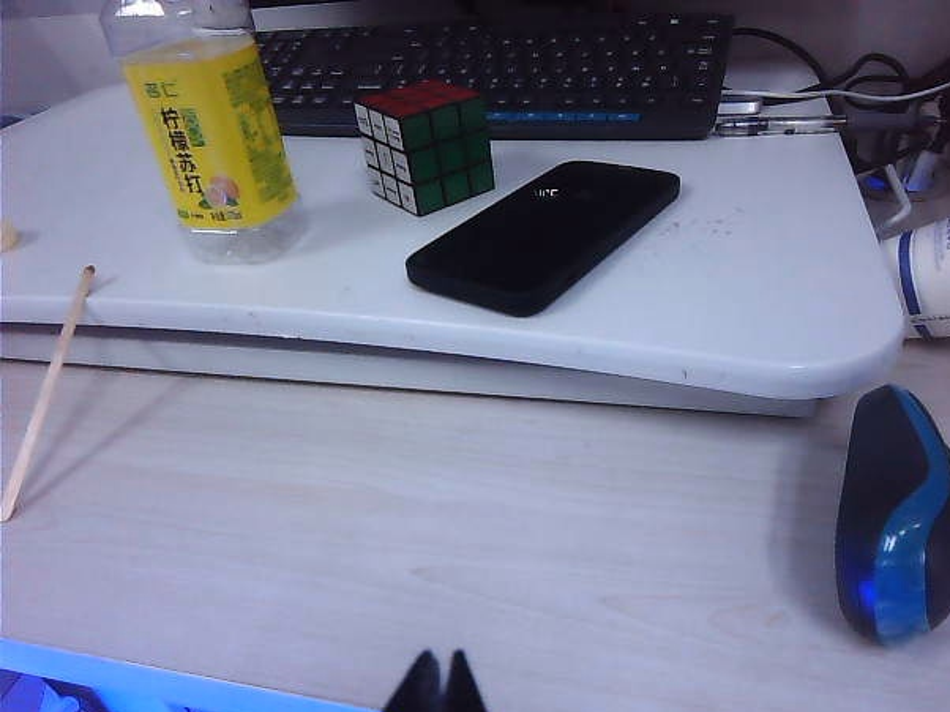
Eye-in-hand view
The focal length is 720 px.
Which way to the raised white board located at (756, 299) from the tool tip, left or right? right
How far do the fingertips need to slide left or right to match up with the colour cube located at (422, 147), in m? 0.051 m to the left
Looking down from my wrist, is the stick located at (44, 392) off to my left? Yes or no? yes
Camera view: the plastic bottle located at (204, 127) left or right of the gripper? left
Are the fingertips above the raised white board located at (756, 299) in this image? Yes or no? no
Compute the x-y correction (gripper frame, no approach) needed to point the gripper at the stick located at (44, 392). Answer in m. 0.239 m to the left / 0.120 m down
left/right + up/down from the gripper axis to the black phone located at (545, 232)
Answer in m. 0.019 m to the right / 0.050 m down
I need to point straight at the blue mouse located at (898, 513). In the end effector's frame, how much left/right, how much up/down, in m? 0.126 m to the right / 0.072 m down
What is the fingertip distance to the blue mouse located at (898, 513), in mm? approx. 182 mm
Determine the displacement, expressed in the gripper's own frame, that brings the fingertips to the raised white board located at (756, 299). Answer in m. 0.112 m to the right / 0.057 m down / 0.232 m forward
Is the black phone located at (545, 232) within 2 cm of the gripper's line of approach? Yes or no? no
